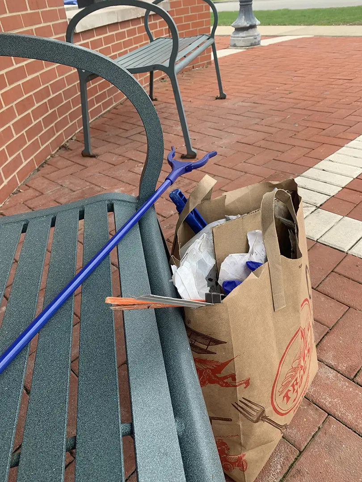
Operator: how long the bench leg near (182, 118) is?
Robot: 0.37 m
